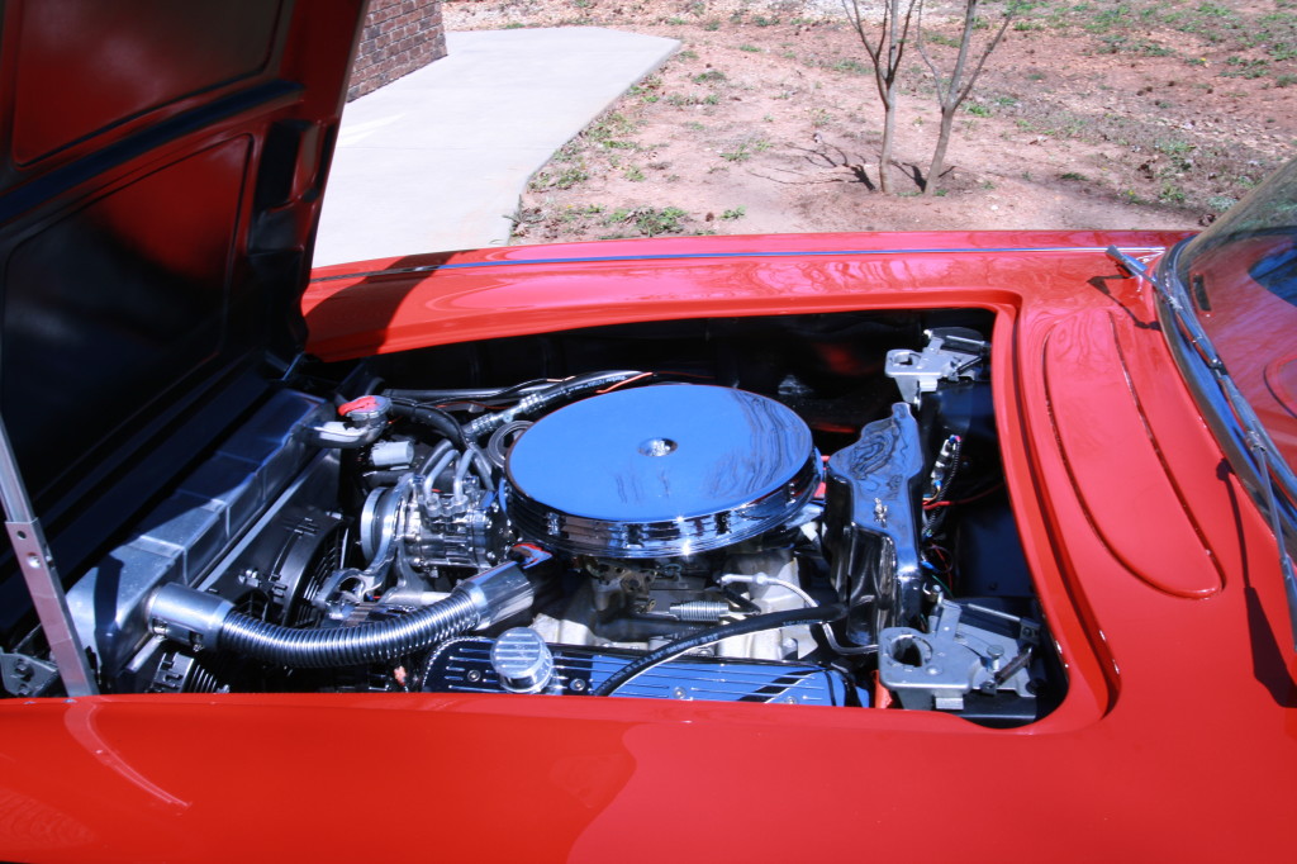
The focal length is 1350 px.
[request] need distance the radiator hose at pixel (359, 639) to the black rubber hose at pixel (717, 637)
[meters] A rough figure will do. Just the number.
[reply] 0.4
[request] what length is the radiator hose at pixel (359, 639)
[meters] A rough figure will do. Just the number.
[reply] 0.4
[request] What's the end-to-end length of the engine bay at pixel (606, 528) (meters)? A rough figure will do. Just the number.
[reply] 1.2
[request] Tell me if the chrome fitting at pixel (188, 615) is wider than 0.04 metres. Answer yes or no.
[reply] Yes
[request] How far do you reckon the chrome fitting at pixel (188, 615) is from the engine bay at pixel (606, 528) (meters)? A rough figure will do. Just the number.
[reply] 0.5
